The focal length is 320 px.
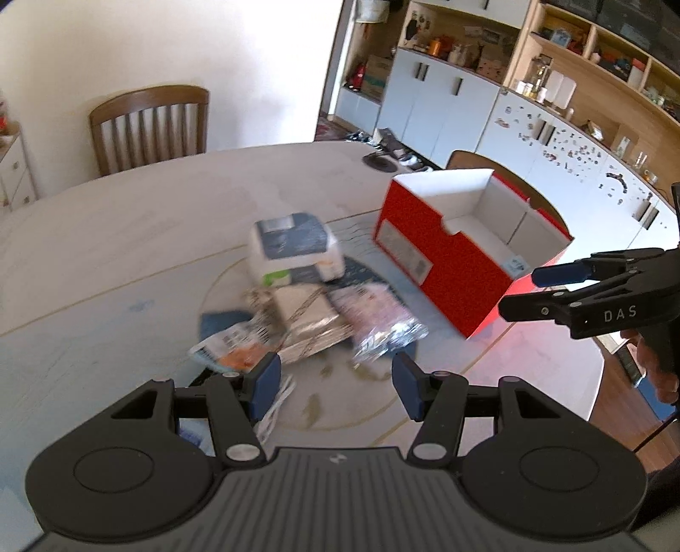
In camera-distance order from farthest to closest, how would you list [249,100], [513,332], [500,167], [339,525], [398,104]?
1. [398,104]
2. [249,100]
3. [500,167]
4. [513,332]
5. [339,525]

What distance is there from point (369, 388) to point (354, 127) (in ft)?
9.648

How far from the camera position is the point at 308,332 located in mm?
287

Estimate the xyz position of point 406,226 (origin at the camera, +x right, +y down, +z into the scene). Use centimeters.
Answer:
(8.5, -7.3, 39.3)

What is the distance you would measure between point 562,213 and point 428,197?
5.381 ft

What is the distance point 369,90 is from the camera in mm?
2451

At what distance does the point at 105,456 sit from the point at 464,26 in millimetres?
2931

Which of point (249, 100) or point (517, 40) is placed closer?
point (249, 100)

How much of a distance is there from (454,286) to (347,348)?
145 millimetres

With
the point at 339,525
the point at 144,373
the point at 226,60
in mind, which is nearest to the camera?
the point at 339,525

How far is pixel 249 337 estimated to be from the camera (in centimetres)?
29.3

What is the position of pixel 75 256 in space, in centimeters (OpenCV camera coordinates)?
(-37.4, -3.7, 32.3)

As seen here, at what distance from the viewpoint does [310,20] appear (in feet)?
3.120

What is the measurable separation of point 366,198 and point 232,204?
237 mm

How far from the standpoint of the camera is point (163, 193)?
1.479ft

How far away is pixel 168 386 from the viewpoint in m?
0.082

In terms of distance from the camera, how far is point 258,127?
1222 millimetres

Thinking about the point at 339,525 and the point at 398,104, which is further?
the point at 398,104

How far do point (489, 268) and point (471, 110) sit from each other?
2021 millimetres

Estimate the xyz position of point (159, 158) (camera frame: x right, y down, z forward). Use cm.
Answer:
(-70.6, -48.8, 100.6)

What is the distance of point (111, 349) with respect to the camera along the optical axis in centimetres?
26.2

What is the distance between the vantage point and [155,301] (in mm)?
317
